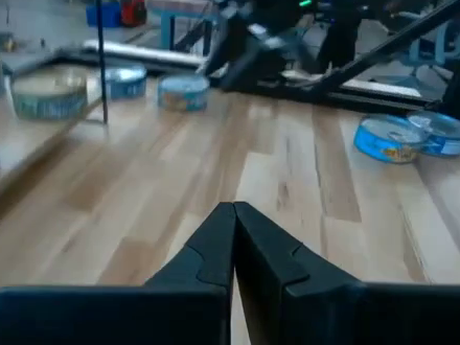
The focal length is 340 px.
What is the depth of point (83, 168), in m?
0.39
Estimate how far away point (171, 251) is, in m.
0.30
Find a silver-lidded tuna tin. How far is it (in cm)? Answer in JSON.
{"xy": [450, 132], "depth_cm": 47.4}
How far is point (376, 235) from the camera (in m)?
0.33
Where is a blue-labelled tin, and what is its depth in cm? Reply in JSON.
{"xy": [389, 139], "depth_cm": 44.3}
